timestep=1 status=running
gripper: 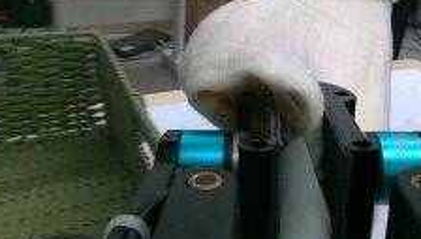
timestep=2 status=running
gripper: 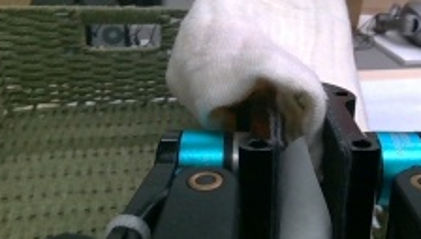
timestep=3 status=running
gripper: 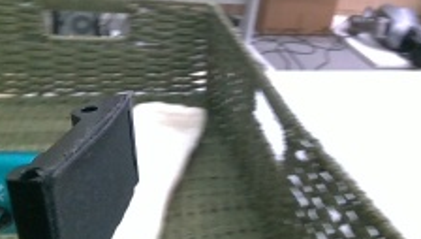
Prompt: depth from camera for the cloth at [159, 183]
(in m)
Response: ~0.358 metres.

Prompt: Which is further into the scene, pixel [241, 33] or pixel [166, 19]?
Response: Pixel [241, 33].

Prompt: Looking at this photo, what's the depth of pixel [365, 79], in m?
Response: ~0.620 metres.

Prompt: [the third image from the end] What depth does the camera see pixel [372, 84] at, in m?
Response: ~0.198 metres.

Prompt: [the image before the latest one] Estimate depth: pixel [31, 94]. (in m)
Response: ~0.454 metres.

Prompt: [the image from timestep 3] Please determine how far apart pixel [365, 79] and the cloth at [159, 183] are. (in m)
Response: ~0.406 metres.

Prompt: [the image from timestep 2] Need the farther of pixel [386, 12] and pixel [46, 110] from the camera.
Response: Pixel [386, 12].

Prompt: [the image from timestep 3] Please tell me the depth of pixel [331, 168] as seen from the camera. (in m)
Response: ~0.234 metres.

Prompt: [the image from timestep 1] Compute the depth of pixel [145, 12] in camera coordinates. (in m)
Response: ~2.072 metres.

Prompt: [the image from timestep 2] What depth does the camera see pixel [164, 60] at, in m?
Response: ~0.469 metres.

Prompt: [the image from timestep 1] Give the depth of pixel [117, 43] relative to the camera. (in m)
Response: ~2.479 metres.

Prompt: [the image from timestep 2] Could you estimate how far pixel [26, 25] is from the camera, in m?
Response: ~0.418 metres.

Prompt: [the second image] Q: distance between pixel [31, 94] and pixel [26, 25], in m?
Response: ~0.076 metres.

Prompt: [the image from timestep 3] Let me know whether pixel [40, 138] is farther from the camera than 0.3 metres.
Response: Yep.

